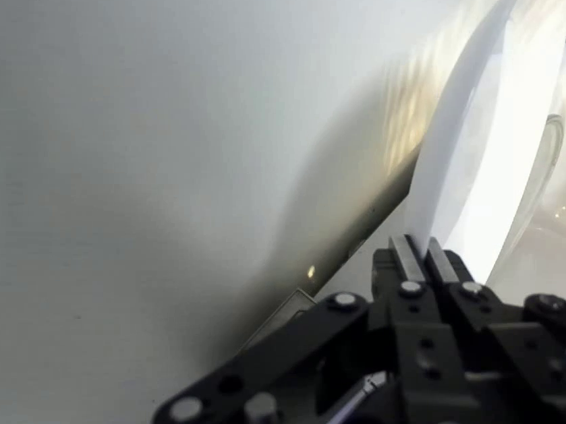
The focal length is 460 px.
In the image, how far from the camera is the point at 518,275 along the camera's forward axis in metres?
0.566

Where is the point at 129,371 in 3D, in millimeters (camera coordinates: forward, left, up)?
(246, 78, -82)

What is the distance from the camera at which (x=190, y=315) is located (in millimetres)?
260

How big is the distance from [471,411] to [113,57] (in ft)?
0.490

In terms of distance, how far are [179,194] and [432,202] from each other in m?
0.111

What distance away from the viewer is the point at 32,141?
15.6cm

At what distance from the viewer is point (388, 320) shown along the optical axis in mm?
113

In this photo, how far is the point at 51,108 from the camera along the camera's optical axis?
15.5 centimetres

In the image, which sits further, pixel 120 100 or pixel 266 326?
pixel 266 326

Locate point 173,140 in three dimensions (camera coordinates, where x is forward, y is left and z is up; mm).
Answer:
(194, 44, 29)

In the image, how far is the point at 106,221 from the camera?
19.1 centimetres

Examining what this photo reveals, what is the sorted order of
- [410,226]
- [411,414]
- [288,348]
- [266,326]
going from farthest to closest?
[266,326]
[410,226]
[288,348]
[411,414]

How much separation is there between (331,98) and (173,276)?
0.126 m

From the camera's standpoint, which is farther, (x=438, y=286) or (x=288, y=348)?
(x=438, y=286)

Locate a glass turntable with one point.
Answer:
[544,163]

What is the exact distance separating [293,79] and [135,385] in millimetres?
181

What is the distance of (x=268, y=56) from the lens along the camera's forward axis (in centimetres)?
20.6

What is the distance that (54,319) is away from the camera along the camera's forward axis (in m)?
0.197
